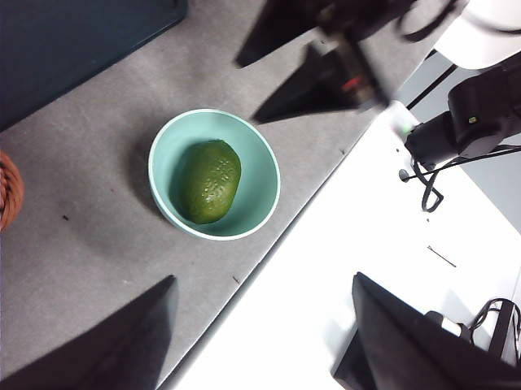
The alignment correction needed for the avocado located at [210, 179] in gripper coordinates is 2.0 inches to the left and 1.1 inches down.
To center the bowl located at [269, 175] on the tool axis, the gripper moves 0.1 inches to the right and 1.4 inches down.
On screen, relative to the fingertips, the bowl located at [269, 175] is higher.
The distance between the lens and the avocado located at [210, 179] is 12.6 inches.
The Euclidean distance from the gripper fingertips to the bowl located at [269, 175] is 9.3 inches.
